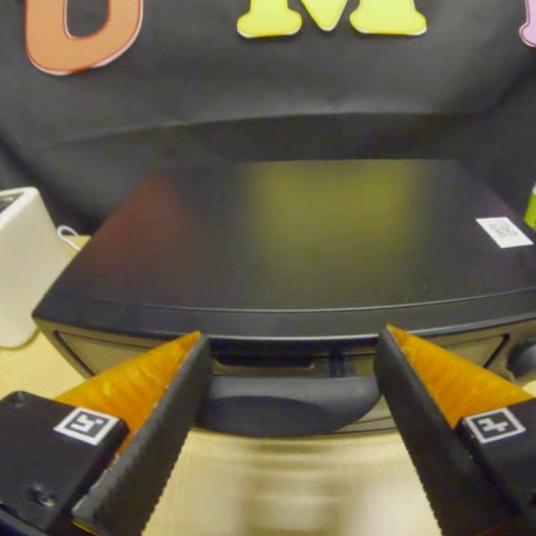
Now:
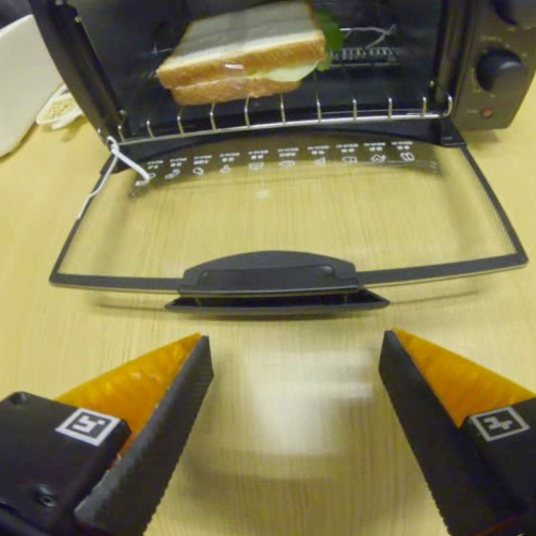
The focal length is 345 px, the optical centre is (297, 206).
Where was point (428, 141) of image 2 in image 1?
hidden
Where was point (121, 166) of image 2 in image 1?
hidden
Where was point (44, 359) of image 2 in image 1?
out of view
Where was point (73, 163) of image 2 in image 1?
hidden
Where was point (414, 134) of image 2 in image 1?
hidden
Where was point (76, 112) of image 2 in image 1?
hidden
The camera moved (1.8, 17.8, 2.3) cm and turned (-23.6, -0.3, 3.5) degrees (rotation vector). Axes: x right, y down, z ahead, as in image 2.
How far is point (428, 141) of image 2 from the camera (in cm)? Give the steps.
Same point in image 1: hidden, so can't triangulate
Estimated depth ≈ 24.5 cm
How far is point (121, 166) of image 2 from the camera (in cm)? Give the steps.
Same point in image 1: hidden, so can't triangulate
Estimated depth ≈ 24.4 cm
